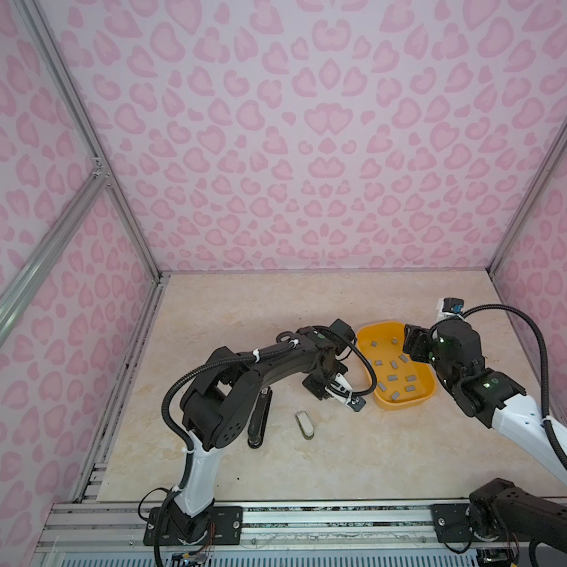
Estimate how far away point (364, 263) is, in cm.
125.7
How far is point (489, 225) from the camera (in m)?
1.129
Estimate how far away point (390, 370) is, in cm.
99.1
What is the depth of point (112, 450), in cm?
86.0
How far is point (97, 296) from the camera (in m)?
0.953
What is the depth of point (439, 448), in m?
0.854
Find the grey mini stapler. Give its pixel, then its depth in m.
(304, 422), 0.860 m
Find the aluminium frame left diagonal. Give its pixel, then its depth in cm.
(99, 177), 91.5 cm
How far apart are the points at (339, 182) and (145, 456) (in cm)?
88.0
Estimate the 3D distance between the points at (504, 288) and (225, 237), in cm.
96.6
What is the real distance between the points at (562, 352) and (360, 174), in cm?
73.8
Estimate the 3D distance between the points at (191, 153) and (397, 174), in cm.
56.9
